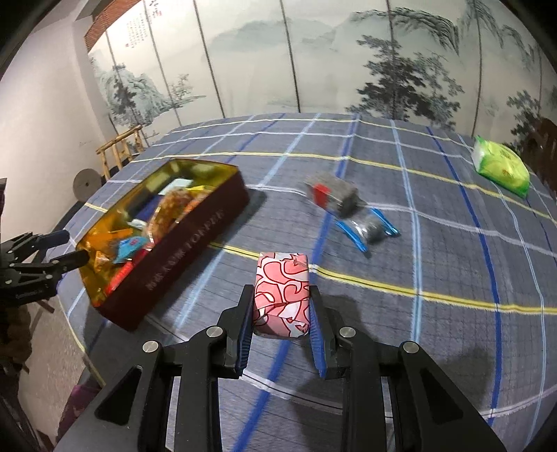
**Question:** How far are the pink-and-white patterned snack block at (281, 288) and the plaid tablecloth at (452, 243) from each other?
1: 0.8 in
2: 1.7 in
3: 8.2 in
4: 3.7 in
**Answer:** 3

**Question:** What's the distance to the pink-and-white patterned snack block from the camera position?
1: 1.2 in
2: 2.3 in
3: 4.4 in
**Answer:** 3

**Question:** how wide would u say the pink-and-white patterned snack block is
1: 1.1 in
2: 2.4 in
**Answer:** 1

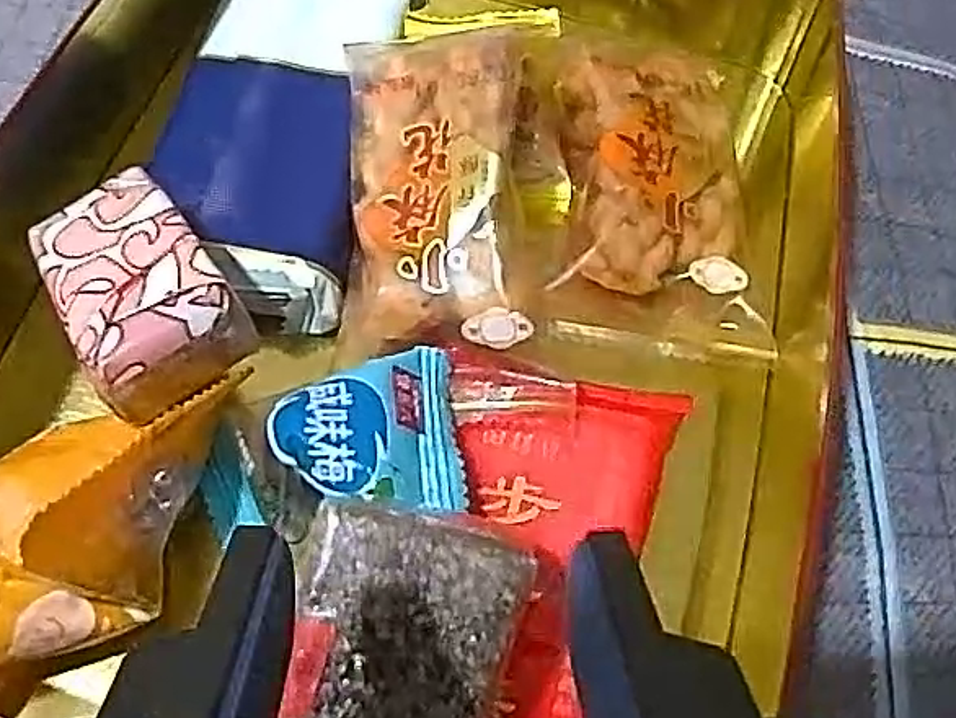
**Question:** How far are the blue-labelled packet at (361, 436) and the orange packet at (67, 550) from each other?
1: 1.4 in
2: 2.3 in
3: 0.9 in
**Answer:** 2

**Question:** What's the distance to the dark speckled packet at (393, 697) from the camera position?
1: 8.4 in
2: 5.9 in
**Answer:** 2

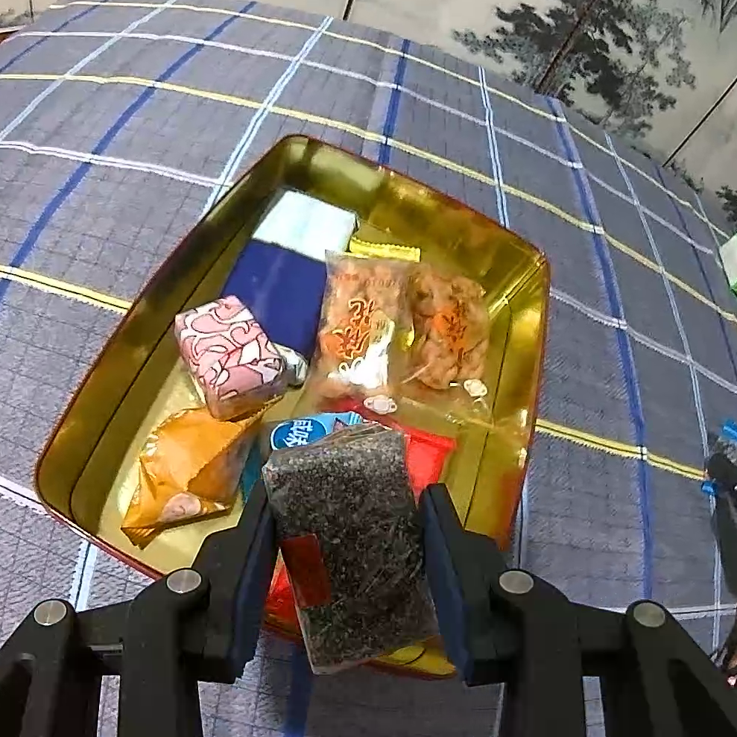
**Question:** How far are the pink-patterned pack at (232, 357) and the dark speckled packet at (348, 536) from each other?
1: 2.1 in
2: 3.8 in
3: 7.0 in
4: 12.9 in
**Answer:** 2

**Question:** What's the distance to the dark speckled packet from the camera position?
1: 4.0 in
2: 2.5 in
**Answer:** 1

